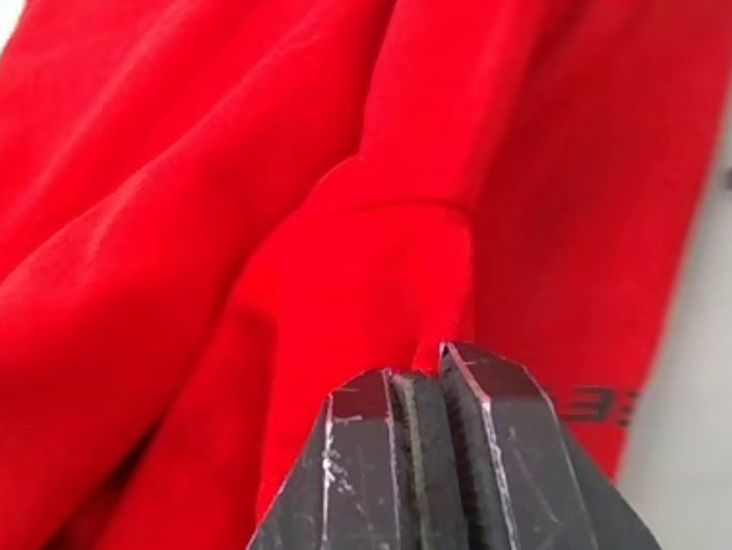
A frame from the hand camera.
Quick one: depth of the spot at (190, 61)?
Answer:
Around 16.1 centimetres.
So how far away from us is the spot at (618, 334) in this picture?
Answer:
Around 11.9 centimetres.
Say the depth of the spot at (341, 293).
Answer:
Around 11.3 centimetres.
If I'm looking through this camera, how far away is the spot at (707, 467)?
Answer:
Around 11.3 centimetres.
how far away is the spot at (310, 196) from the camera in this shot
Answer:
Around 12.6 centimetres.
